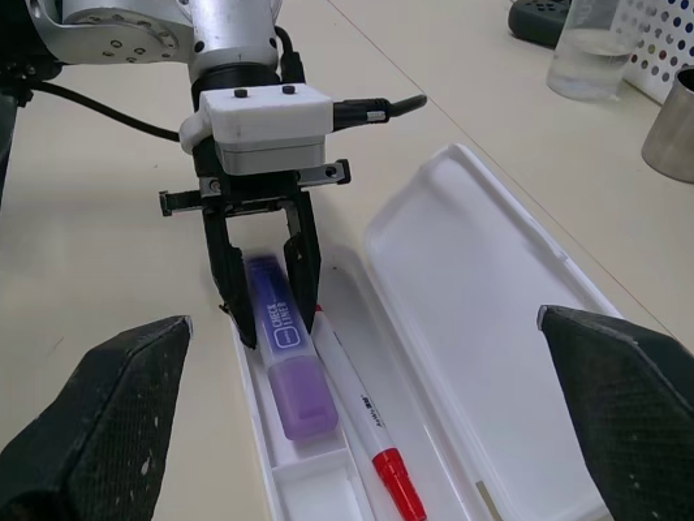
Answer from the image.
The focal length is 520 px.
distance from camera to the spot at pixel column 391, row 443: 246mm.
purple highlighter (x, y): column 284, row 352
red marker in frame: YES.
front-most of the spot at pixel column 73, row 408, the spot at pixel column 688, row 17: The spot at pixel column 73, row 408.
